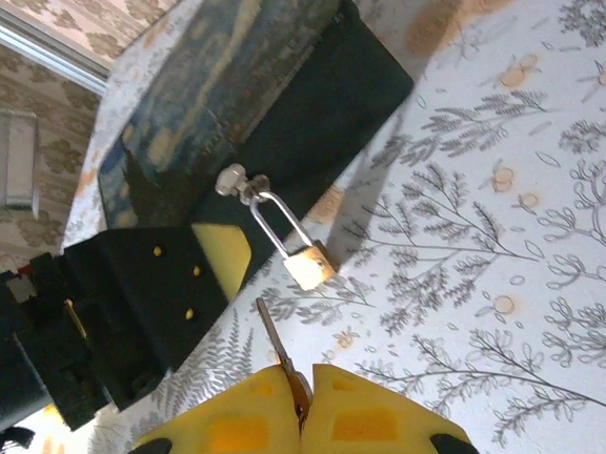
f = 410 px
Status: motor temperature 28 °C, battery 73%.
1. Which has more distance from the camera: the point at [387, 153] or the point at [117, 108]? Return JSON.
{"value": "point at [117, 108]"}
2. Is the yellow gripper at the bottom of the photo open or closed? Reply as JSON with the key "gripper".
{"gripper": "closed"}
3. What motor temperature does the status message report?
The motor temperature is 28 °C.
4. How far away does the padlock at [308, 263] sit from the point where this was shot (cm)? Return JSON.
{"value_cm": 26.9}
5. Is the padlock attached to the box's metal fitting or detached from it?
Attached to the fitting
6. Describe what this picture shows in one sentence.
A yellow gripper holds a thin metal key-like piece near a brass padlock attached to a dark box on a leaf-patterned surface, with a black robotic part at the left.
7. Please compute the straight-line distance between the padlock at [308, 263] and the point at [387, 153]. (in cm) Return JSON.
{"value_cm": 9.1}
